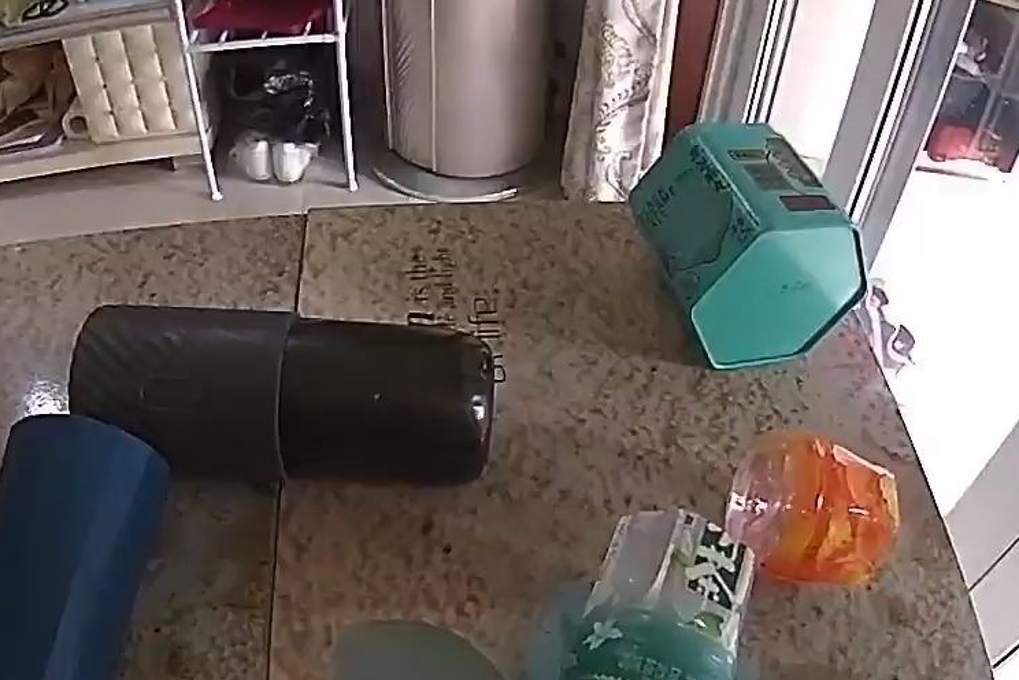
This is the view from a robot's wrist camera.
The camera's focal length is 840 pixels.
(1) How wide is the black cylinder at x=237, y=394 from the gripper's point of view? Tell me briefly.
Solution: 7.2 centimetres, roughly.
(2) Tell me the actual length of the black cylinder at x=237, y=394. Tell me briefly.
Solution: I'd say 17.8 centimetres.
